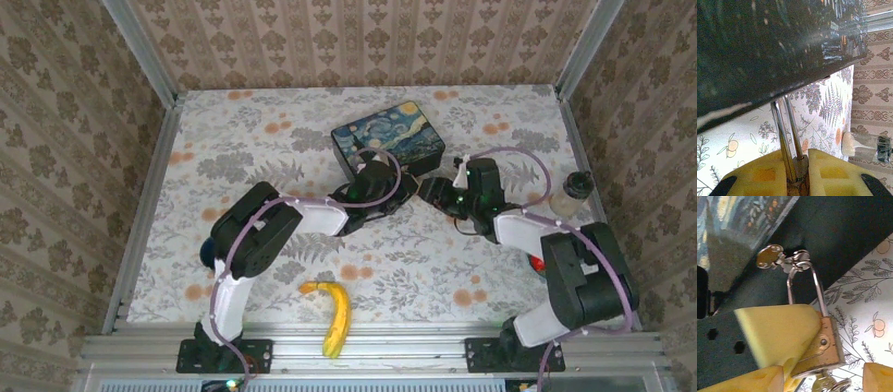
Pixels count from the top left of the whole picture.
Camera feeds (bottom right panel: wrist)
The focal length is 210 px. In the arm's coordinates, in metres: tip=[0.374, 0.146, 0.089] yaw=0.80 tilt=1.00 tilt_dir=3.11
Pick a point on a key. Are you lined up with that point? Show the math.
Key: pixel (826, 388)
Spot straight below the gripper: (839, 371)
Error right in the image ≈ -0.006 m
Error up in the image ≈ -0.009 m
Image right, in the arm's axes = (cos(yaw), sin(yaw)) = (cos(0.80), sin(0.80)) = (0.697, 0.717)
Image up, in the arm's axes = (-sin(yaw), cos(yaw)) = (-0.717, 0.697)
Move = error right × image right + error up × image up = -0.006 × (0.697, 0.717) + (-0.009) × (-0.717, 0.697) = (0.002, -0.011) m
Target = tip + move = (0.374, 0.146) + (0.002, -0.011) = (0.376, 0.135) m
Length of the move = √(0.002² + (-0.011)²) = 0.011 m
Lined up (within 0.02 m)? 0.011 < 0.02, so yes
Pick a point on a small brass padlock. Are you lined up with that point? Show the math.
Small brass padlock: pixel (821, 345)
Spot straight below the gripper: (839, 371)
Error right in the image ≈ -0.008 m
Error up in the image ≈ 0.012 m
Image right, in the arm's axes = (cos(yaw), sin(yaw)) = (cos(0.80), sin(0.80)) = (0.697, 0.717)
Image up, in the arm's axes = (-sin(yaw), cos(yaw)) = (-0.717, 0.697)
Move = error right × image right + error up × image up = -0.008 × (0.697, 0.717) + 0.012 × (-0.717, 0.697) = (-0.014, 0.003) m
Target = tip + move = (0.374, 0.146) + (-0.014, 0.003) = (0.360, 0.149) m
Length of the move = √((-0.014)² + 0.003²) = 0.014 m
Lined up (within 0.02 m)? 0.014 < 0.02, so yes
